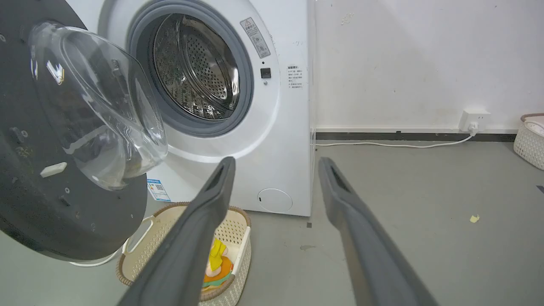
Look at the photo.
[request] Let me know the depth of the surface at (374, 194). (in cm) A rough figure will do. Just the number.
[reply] 75
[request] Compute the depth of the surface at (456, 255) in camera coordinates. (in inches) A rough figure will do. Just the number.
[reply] 21
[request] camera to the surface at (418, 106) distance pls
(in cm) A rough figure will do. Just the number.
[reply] 90
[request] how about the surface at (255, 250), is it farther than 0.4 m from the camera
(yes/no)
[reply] Yes.
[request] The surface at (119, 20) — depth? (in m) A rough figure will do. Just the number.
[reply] 0.47
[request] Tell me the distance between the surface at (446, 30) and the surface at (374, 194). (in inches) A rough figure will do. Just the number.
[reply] 26
